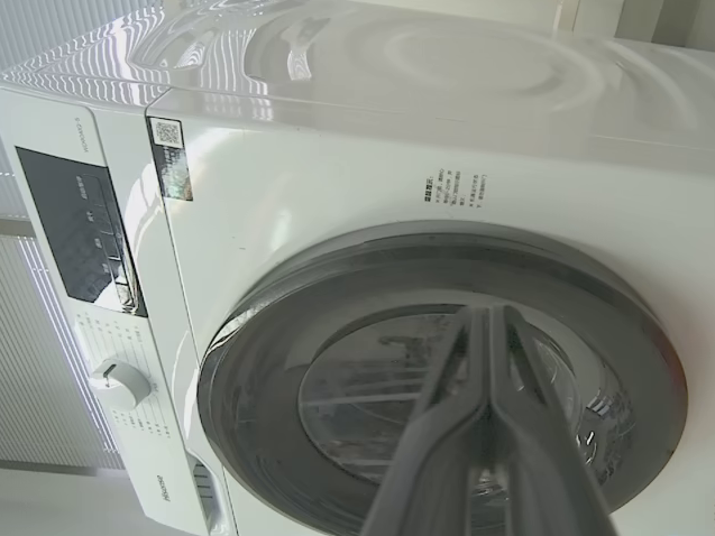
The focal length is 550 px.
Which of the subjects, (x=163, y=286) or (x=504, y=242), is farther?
(x=163, y=286)

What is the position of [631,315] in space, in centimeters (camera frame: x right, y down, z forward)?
(21.7, 3.8, 41.0)

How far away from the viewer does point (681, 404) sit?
44.7 cm

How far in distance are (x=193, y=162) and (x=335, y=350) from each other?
194 millimetres

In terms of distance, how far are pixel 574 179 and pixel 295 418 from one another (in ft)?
1.11

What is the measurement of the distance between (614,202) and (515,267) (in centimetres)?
9.4

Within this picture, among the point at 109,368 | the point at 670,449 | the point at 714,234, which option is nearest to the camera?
the point at 714,234

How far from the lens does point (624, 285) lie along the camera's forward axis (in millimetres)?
421

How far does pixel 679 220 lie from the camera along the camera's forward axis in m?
0.40

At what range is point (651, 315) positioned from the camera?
42.5 cm

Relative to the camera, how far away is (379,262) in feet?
1.42

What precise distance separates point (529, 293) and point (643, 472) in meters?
0.26

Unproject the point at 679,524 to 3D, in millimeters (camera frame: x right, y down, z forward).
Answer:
(362, 294, 564)

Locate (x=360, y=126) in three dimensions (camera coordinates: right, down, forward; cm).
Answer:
(0.3, -11.2, 44.3)

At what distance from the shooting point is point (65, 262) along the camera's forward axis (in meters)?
0.56

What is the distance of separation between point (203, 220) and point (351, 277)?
14.1 centimetres

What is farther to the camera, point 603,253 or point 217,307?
point 217,307

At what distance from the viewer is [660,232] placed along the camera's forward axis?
40.7cm

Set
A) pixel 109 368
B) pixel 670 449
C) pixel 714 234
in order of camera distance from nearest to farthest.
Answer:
1. pixel 714 234
2. pixel 670 449
3. pixel 109 368

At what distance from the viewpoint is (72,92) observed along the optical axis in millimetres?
483

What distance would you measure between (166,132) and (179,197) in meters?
0.05

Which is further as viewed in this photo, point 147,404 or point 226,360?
point 147,404

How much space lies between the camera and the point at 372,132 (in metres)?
0.43
